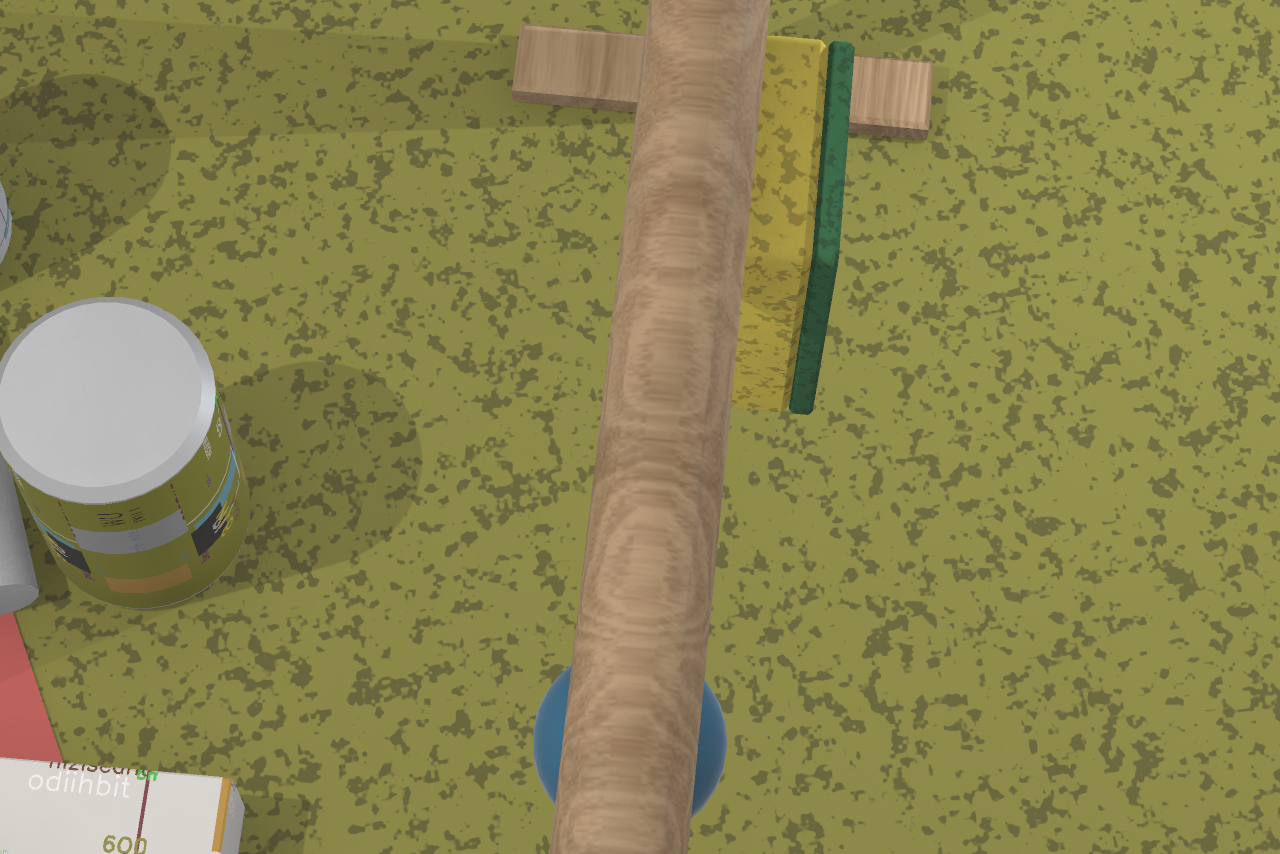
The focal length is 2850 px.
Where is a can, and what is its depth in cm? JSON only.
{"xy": [123, 451], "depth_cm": 92.2}
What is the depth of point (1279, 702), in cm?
100.9
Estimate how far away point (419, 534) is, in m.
1.030
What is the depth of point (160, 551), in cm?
96.8
